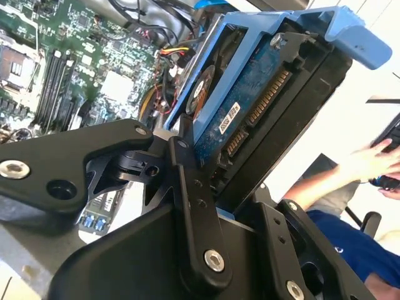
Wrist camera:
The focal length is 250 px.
Query: Check: the disk at (250, 106) nearer than 20 cm to camera?
A. No
B. Yes
Result: B
Query: Guess how far pixel (339, 103) is from the lens.
A. 50.7 cm
B. 24.6 cm
Result: A
Query: How far away from the viewer does pixel (103, 182) sit?
A. 6.5 cm
B. 9.5 cm
Result: B
